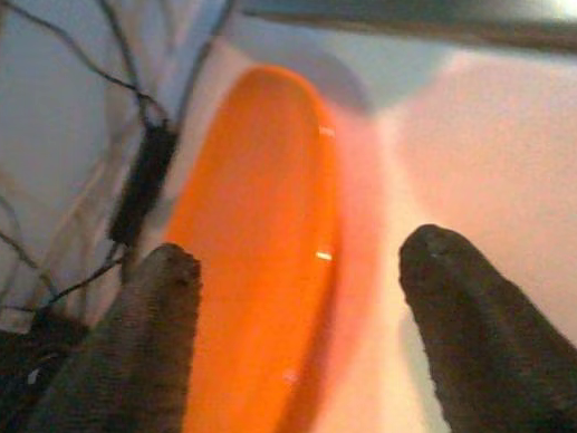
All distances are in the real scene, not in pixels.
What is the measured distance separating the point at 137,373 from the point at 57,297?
1.799ft

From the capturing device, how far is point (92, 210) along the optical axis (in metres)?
0.524

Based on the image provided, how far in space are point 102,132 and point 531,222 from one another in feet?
1.543

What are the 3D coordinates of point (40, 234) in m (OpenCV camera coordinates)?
(-0.293, 0.022, 0.522)

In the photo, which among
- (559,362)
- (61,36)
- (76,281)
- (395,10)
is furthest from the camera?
(76,281)

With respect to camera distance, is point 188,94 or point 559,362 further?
point 188,94

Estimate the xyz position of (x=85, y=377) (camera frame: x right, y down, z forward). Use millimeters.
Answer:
(-28, 23, 61)

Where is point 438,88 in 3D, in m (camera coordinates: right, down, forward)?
(0.047, -0.040, 0.146)

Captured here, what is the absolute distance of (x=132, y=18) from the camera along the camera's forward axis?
45.4 centimetres

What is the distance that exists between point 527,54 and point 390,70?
0.058 m

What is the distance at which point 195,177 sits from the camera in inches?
12.79

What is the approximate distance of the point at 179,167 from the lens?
43.1 cm

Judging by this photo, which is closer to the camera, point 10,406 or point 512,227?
point 512,227

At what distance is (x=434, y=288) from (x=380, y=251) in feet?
0.188

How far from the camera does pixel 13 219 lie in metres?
0.505

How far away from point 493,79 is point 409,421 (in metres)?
0.095

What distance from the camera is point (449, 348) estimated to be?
8.3 cm

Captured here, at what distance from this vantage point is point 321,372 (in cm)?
15.2

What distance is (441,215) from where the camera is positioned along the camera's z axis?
0.130 meters

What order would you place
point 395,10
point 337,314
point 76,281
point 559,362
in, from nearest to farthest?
1. point 559,362
2. point 337,314
3. point 395,10
4. point 76,281

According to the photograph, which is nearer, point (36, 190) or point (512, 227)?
point (512, 227)

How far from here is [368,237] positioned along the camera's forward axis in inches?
6.02
